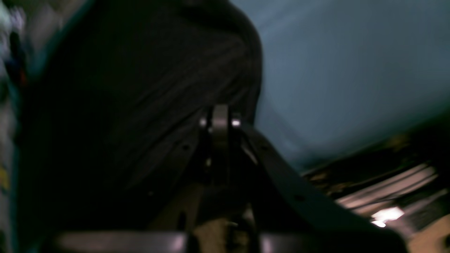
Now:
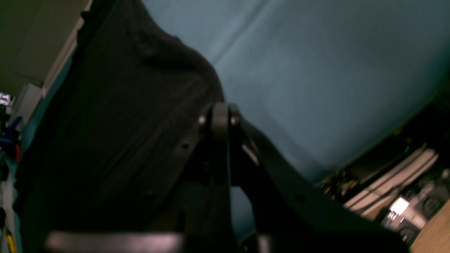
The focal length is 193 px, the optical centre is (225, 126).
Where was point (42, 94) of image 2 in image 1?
[58, 22]
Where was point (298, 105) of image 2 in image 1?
[345, 77]
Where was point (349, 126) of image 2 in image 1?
[396, 105]
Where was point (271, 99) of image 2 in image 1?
[317, 67]
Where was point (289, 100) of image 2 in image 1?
[337, 70]
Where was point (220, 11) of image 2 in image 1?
out of view
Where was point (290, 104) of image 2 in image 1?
[336, 75]
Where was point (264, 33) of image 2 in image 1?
out of view
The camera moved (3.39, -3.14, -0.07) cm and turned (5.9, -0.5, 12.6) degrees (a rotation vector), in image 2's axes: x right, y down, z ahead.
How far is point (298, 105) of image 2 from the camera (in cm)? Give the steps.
In image 1: (345, 77)
Lens distortion: small
With the camera's turn undone = (345, 77) rotated by (-5.9, 0.5, -12.6) degrees = (333, 73)
Parallax in x = 333 - 298 = 35 px
Pixels from centre = 333 - 225 = 108 px
Depth = (focal length * move right - pixels from centre * move ahead) / parallax = (193 * 3.39 - 108 * (-0.07)) / 35 = (654.27 - (-7.56)) / 35 = 661.83 / 35 = 18.9 cm
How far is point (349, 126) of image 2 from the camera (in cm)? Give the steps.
In image 1: (396, 105)
Lens distortion: small
With the camera's turn undone = (396, 105) rotated by (-5.9, 0.5, -12.6) degrees = (390, 88)
Parallax in x = 390 - 349 = 41 px
Pixels from centre = 390 - 225 = 165 px
Depth = (focal length * move right - pixels from centre * move ahead) / parallax = (193 * 3.39 - 165 * (-0.07)) / 41 = (654.27 - (-11.55)) / 41 = 665.82 / 41 = 16.2 cm
